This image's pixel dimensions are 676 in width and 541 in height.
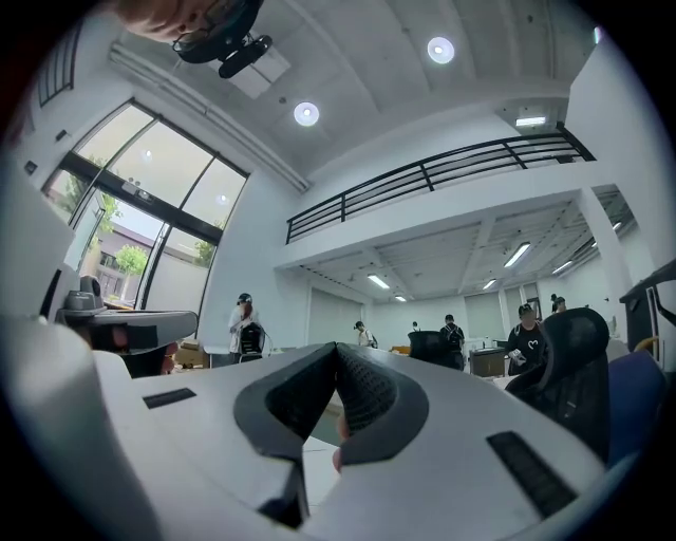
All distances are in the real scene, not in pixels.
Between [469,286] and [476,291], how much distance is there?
607mm

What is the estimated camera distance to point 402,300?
590.1 centimetres

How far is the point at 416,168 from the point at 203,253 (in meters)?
3.85

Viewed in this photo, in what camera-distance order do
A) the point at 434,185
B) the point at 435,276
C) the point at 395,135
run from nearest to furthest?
the point at 434,185, the point at 395,135, the point at 435,276

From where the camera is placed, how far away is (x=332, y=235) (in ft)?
8.08

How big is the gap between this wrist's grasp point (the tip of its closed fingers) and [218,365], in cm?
262.5

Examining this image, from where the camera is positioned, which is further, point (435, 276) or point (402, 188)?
point (435, 276)

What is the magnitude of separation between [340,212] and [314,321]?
2.71 m

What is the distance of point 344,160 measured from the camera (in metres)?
3.28

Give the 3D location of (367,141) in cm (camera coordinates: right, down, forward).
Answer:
(58.3, -268.8, 286.7)

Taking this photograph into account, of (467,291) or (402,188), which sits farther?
(467,291)

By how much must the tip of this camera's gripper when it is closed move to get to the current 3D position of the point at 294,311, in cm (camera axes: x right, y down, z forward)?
(-99.9, 93.2, 325.7)

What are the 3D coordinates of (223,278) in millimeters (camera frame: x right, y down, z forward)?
(-1909, 196, 2269)

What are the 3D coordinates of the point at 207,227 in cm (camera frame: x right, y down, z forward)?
(-233.8, -68.7, 229.8)

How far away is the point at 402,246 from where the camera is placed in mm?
2686

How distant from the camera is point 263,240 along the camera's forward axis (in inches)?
119.76

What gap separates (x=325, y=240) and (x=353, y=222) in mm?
527

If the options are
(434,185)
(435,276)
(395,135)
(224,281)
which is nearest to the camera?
(434,185)

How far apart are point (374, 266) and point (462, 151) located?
107.30 inches

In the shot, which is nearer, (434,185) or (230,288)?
(434,185)

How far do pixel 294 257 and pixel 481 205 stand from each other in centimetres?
287.6

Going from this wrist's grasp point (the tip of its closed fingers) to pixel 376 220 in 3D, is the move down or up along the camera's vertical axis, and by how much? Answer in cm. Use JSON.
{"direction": "up", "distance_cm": 68.0}

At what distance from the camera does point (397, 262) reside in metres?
3.24

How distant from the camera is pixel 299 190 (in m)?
4.03

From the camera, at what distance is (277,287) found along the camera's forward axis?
10.245ft

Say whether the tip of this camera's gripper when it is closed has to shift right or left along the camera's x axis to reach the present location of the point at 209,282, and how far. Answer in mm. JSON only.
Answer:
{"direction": "left", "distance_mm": 2065}

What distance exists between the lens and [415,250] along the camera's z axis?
2795 mm
